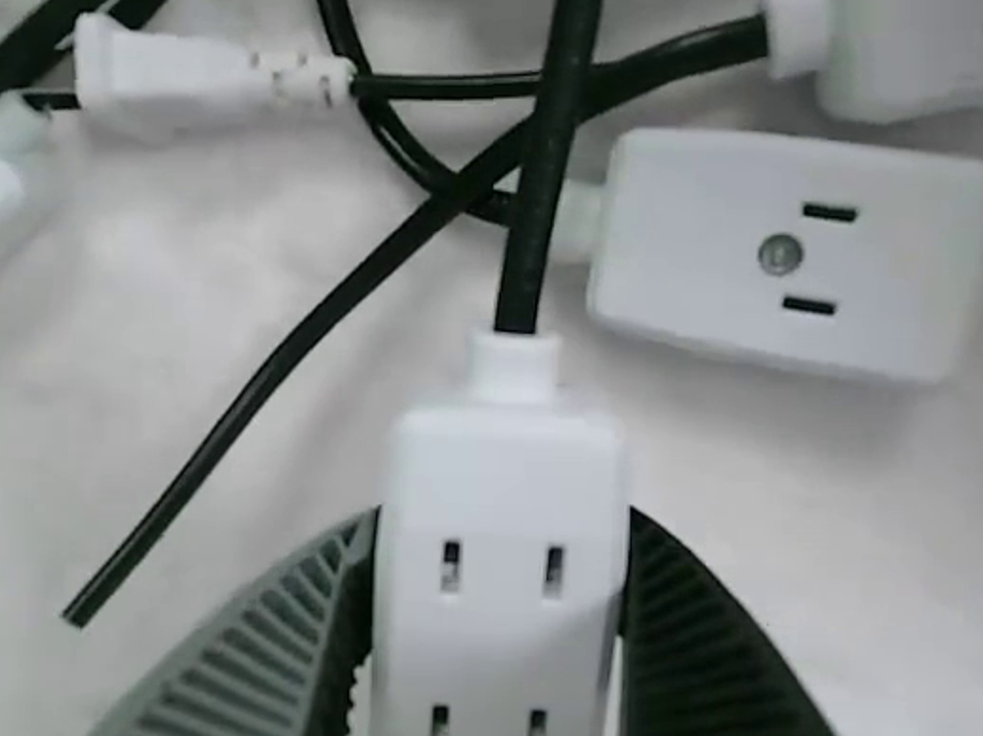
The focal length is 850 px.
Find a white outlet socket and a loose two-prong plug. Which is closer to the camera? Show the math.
White outlet socket: at (500, 632), depth ≈ 10.4 cm
Loose two-prong plug: at (188, 71), depth ≈ 12.9 cm
Compare the depths: 10.4 < 12.9
Closer to the camera: white outlet socket
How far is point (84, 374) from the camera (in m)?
0.159
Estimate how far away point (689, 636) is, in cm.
9.8
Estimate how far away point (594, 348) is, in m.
0.142
